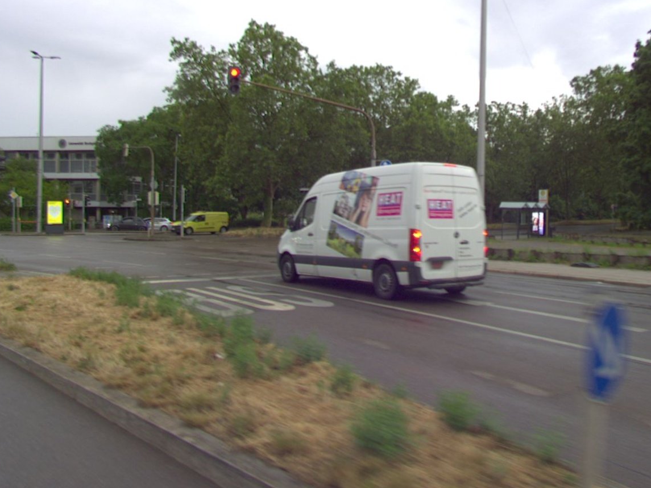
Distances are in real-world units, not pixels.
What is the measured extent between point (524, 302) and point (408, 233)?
2637mm

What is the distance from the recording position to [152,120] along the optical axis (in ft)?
220

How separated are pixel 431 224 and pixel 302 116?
117ft

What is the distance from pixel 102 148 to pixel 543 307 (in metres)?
64.1

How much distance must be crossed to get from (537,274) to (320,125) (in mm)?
26844

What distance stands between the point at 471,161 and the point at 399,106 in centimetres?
1106

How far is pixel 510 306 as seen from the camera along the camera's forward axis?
10.2 m

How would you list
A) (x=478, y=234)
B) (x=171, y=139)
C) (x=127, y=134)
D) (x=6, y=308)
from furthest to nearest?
(x=171, y=139) → (x=127, y=134) → (x=478, y=234) → (x=6, y=308)

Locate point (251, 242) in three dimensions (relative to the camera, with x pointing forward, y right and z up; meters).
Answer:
(40.92, -5.07, 0.13)

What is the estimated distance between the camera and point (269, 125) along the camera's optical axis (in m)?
41.6

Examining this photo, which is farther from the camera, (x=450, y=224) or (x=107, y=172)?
(x=107, y=172)

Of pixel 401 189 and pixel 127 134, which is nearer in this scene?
pixel 401 189

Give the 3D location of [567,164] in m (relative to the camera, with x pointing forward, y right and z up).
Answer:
(69.09, 30.86, 9.85)

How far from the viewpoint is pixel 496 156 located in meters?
67.2

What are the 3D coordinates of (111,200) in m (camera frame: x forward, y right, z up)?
(71.03, -25.23, 5.12)

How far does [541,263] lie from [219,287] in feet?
33.9

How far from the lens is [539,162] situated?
64.6 meters

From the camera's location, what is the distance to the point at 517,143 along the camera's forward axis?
61.6 metres

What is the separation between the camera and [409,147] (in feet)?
152

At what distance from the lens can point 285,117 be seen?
38069 mm

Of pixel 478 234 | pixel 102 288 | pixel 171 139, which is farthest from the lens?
pixel 171 139

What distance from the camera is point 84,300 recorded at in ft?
34.2
